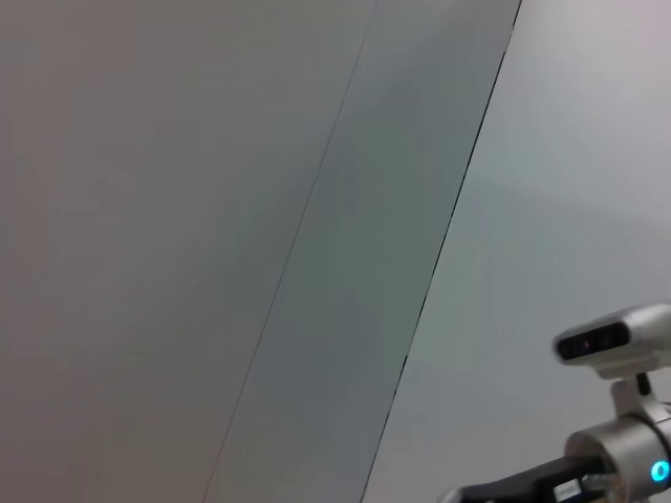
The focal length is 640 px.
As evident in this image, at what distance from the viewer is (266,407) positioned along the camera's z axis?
58.2 centimetres

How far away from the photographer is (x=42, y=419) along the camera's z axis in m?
0.36

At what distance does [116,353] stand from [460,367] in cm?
57.7

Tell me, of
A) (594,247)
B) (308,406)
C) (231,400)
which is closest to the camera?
(231,400)

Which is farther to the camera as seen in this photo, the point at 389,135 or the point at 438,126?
the point at 438,126

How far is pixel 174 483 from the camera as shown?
486 mm

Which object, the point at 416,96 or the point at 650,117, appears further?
the point at 650,117

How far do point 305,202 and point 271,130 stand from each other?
92mm

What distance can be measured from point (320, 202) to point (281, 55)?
0.15m

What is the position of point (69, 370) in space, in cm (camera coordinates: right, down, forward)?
(-14.6, 6.6, 36.5)

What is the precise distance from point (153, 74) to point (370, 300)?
1.420ft

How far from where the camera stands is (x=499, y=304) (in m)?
0.88

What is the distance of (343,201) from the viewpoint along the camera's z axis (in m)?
0.62

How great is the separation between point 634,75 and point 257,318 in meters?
0.68

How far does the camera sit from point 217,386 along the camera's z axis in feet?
1.65

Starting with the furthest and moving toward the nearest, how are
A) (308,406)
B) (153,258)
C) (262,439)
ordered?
(308,406), (262,439), (153,258)

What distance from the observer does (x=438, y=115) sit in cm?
79.5

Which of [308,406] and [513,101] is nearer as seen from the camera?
[308,406]

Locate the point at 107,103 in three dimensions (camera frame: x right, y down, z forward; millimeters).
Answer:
(-117, -80, 342)

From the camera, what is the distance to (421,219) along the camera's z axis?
0.83 metres

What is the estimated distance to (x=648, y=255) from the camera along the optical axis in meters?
0.83

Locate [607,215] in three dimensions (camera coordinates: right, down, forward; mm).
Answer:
(373, -52, 861)

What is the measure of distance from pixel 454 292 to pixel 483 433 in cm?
19.1
